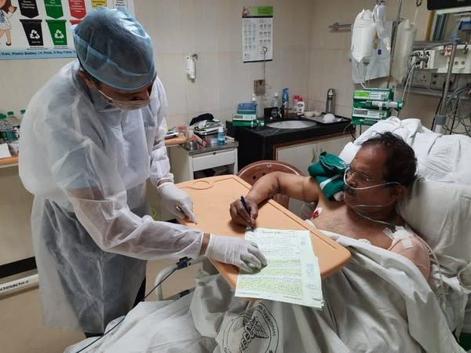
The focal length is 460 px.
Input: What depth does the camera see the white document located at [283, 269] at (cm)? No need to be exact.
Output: 139
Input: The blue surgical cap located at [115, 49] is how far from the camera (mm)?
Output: 1346
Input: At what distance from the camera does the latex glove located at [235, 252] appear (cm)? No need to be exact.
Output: 140
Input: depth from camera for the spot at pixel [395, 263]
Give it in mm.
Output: 1433
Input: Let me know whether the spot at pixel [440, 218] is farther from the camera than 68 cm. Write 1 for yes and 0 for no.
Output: 1
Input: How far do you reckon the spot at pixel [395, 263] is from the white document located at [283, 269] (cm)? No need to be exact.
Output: 35
